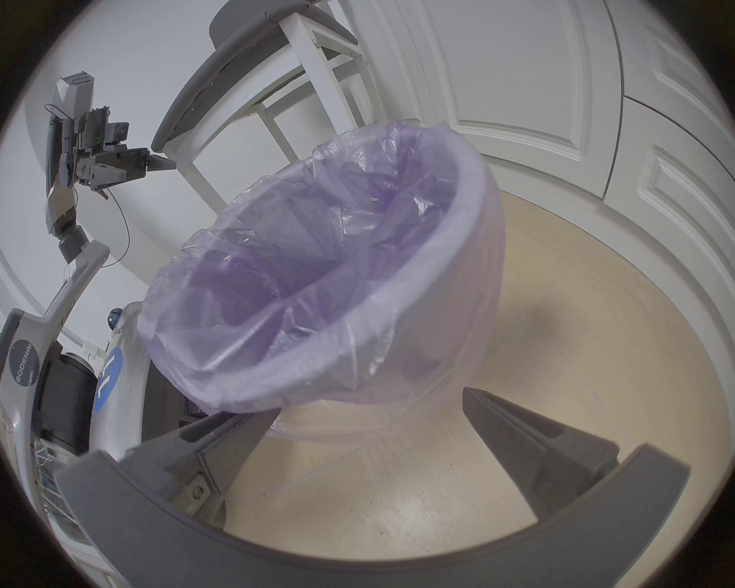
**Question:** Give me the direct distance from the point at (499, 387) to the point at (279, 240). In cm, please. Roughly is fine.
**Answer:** approx. 31 cm

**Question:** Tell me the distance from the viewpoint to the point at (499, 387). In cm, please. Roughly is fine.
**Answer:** approx. 20 cm

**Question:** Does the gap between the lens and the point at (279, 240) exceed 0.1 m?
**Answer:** yes

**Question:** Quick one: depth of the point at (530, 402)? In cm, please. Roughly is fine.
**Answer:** approx. 18 cm

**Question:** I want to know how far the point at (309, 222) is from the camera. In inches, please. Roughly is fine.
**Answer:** approx. 8 in

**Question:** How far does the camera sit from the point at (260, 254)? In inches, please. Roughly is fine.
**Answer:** approx. 7 in

